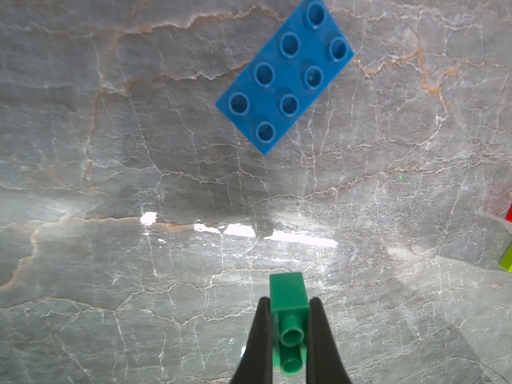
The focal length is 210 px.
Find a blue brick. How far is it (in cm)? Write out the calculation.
Pixel: (286, 76)
Opposite edges: (239, 129), (335, 21)
Apparent size = sqrt((335 - 239)^2 + (129 - 21)^2) = 144 px
Physical size: about 6.2 cm
Depth = focal length * physical size / apparent size = 210 * 6.2 / 144 = 9.0 cm
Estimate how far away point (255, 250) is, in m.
0.14
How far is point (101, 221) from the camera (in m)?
0.11
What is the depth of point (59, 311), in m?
0.12
